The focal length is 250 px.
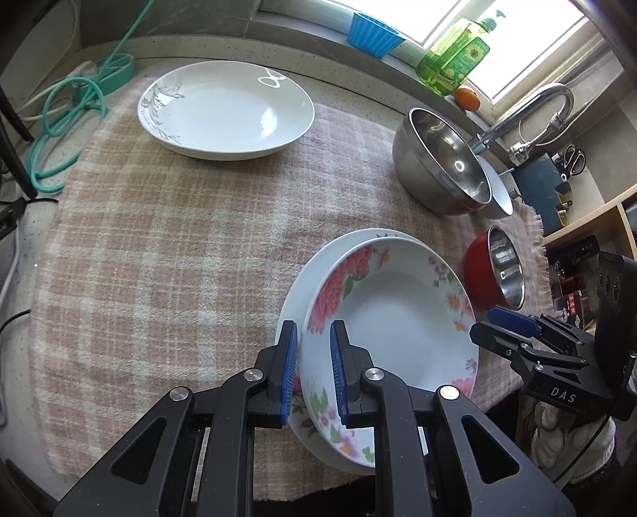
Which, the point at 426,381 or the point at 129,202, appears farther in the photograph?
the point at 426,381

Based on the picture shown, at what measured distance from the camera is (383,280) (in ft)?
0.616

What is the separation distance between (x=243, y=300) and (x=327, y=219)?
10.0 cm

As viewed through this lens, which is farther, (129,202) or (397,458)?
(129,202)

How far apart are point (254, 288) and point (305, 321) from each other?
0.175 ft

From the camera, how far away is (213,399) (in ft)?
0.232

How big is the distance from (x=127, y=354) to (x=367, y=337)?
174 millimetres

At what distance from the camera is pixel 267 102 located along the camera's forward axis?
239mm

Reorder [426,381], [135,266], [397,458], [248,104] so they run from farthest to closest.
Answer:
[248,104] → [426,381] → [135,266] → [397,458]

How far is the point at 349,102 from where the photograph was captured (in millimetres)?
365

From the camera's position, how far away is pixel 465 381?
0.575 feet

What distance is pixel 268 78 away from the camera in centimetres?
22.6

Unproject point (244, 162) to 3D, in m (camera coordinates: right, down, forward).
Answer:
(-0.063, -0.092, 0.200)

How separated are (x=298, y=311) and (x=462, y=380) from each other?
170 mm

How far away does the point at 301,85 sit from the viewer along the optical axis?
13.14 inches

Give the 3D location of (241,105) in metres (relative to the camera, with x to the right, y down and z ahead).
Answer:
(-0.082, -0.178, 0.225)

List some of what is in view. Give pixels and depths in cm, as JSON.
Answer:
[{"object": "pink checked cloth", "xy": [167, 238], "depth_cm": 15.6}, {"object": "flowered plate", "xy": [392, 318], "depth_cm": 19.2}, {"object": "red-sided steel bowl", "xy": [493, 274], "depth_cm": 21.1}, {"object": "large steel bowl", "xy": [434, 167], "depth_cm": 20.0}]

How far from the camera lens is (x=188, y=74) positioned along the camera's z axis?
189mm
